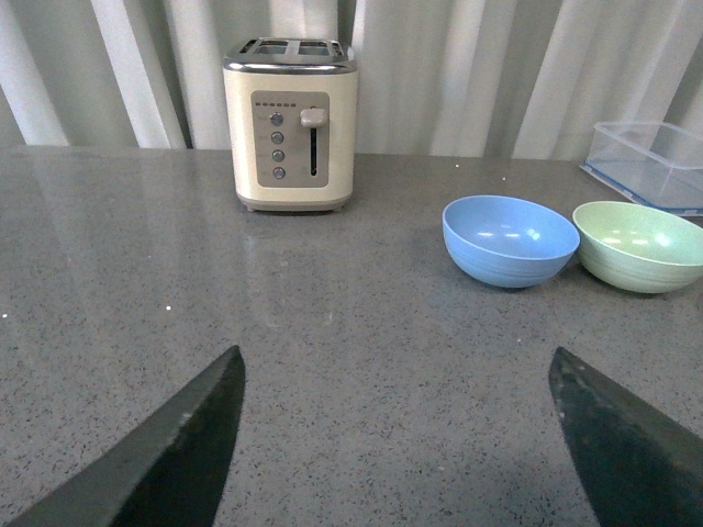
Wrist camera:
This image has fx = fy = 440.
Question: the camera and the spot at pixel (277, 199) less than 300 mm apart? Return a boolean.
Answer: false

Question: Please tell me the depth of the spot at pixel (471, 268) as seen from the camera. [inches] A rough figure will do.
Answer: about 16 in

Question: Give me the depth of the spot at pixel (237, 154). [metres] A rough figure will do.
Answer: about 0.51 m

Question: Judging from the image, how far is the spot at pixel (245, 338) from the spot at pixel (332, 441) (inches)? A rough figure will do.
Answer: about 5 in

